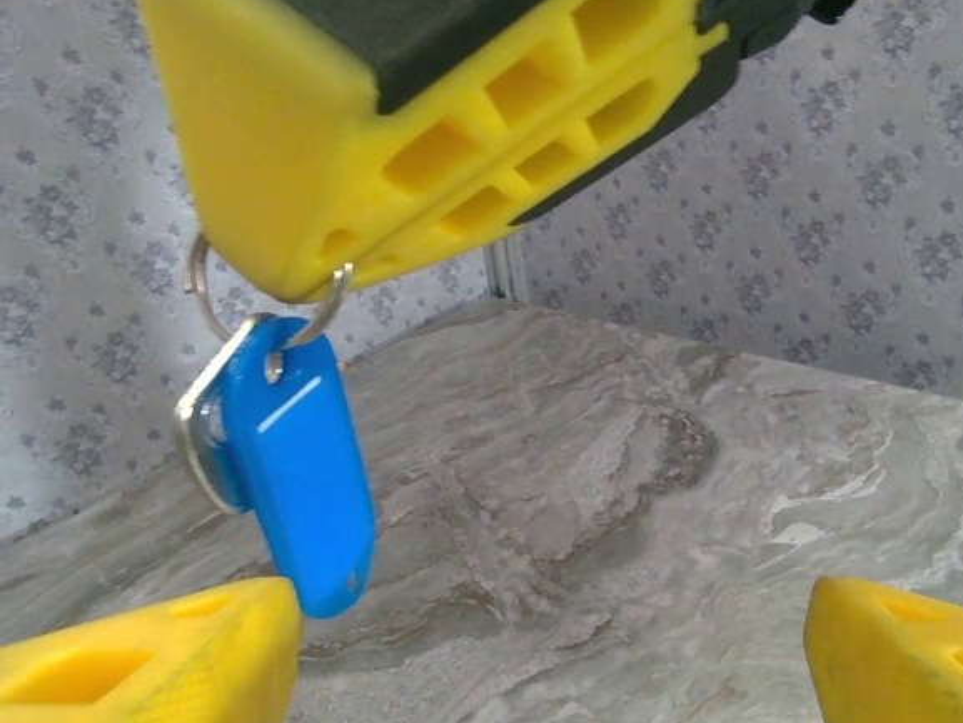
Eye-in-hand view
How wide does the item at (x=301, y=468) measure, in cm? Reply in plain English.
Close to 2.0 centimeters.
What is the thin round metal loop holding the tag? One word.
Ring
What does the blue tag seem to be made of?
It seems to be made of plastic.
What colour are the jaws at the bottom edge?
Yellow
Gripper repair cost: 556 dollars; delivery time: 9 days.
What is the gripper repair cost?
556 dollars
